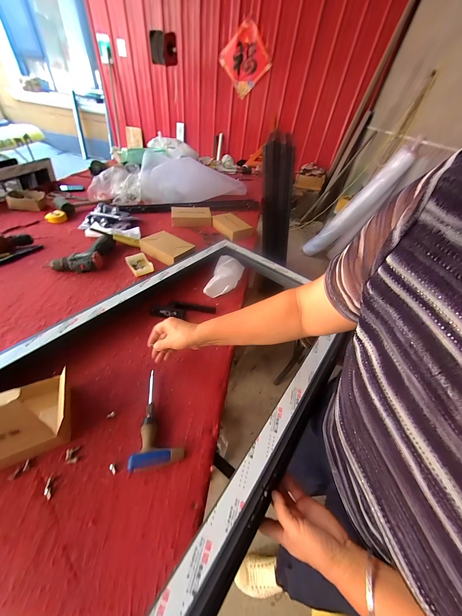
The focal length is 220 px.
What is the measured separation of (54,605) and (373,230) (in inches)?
22.99

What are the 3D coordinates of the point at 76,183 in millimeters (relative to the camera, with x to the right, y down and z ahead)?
(-1027, -827, 1438)

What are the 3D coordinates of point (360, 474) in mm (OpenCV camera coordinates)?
(125, 160, 208)

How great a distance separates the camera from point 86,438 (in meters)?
0.398

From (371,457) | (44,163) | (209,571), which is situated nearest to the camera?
(371,457)

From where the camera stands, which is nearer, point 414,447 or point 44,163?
point 414,447

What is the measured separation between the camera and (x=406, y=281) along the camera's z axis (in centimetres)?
18.1

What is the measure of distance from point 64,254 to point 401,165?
8.852 ft

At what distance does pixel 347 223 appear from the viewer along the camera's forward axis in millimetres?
2356

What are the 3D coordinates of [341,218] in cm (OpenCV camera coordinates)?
(120.8, -97.5, 236.9)

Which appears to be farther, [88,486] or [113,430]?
[113,430]

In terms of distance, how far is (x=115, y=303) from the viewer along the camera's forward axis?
55.9 centimetres

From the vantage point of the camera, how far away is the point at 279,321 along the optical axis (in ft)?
1.299

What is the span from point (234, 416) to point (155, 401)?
2.967 ft

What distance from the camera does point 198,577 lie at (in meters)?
0.261

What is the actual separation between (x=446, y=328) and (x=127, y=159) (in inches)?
84.65

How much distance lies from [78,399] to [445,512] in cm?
54.4

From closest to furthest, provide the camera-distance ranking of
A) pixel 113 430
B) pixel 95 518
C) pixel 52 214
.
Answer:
1. pixel 95 518
2. pixel 113 430
3. pixel 52 214

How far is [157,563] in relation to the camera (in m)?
0.303

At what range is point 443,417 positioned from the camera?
0.156 metres

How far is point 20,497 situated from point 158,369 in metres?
0.275

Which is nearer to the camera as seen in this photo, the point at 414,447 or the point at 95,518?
the point at 414,447

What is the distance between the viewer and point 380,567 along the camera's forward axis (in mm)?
267
